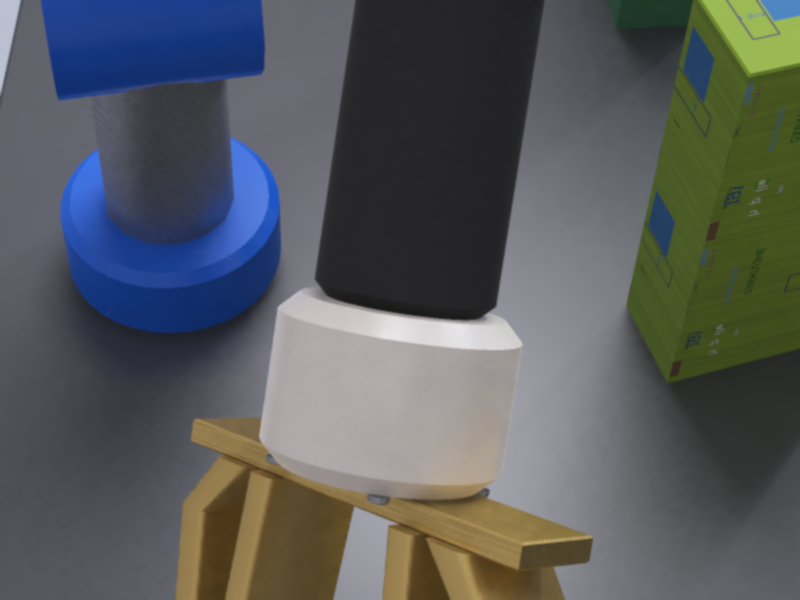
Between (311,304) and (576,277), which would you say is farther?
(576,277)

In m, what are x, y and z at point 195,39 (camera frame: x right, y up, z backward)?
(-0.066, 0.084, -0.545)

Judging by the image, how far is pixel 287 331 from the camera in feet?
1.201

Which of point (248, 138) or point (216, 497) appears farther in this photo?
point (248, 138)

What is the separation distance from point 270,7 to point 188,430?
233mm

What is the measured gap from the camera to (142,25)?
53.8cm

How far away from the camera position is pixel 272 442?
1.208ft

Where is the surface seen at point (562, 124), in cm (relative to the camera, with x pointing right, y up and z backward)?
(7.0, 7.5, -72.6)

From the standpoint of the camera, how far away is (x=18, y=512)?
0.596m

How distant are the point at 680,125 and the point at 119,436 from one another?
23.0 centimetres

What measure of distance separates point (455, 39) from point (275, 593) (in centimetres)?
13.8

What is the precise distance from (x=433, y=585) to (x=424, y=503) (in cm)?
1.8

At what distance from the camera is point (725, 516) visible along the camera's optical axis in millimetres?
605

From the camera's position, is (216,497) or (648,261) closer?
(216,497)

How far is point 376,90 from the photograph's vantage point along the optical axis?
358mm

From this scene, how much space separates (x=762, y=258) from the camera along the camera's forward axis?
59.5 centimetres

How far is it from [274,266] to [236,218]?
0.029 metres

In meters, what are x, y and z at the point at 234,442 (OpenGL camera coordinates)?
(-0.039, -0.034, -0.402)

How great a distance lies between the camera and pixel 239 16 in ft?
1.784

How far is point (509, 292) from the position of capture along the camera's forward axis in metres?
0.666

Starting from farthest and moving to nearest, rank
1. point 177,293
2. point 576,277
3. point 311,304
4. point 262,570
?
point 576,277, point 177,293, point 262,570, point 311,304

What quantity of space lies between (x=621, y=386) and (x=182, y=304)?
16.8 cm

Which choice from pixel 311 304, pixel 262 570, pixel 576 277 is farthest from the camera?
pixel 576 277
